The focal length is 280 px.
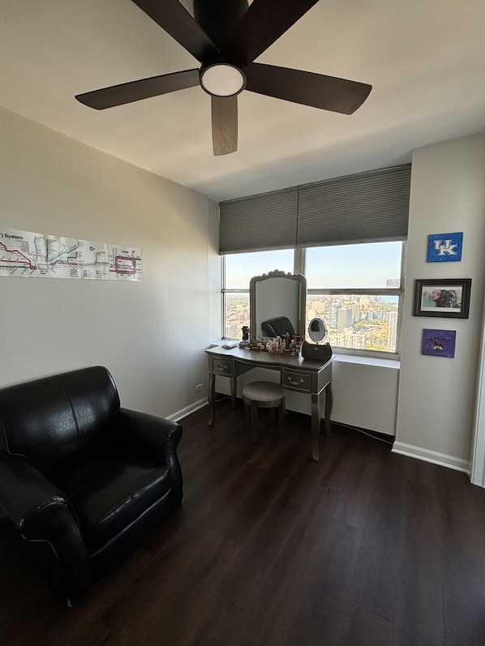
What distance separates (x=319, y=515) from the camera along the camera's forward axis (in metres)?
1.82

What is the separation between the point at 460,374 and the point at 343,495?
1.30 metres

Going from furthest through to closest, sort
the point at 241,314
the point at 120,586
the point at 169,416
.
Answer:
the point at 241,314
the point at 169,416
the point at 120,586

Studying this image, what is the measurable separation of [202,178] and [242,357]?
6.09 ft

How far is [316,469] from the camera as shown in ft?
7.41

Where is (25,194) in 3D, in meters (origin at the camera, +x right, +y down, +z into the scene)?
(-1.43, -0.85, 1.79)

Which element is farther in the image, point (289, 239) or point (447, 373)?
point (289, 239)

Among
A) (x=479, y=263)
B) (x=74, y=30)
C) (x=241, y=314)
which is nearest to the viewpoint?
(x=74, y=30)

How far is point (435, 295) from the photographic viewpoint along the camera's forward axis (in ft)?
7.20

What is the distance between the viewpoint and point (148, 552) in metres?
1.57

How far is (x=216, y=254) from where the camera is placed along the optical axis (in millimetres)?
3528

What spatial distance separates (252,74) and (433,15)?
0.75 m

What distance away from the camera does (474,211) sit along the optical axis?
79.5 inches

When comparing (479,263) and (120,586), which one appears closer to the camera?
(120,586)

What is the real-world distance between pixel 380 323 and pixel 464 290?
2.46 ft

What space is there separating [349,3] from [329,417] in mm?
2740

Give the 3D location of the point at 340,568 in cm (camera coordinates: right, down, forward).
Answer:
(51, 129, 148)

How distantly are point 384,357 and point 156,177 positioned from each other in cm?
284

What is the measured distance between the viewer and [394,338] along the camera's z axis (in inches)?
106

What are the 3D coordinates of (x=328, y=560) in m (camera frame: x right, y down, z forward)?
(0.47, 1.28, 1.52)

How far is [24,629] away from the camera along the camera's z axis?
121 centimetres

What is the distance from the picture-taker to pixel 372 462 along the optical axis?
2.33m

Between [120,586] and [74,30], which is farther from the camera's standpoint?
[120,586]
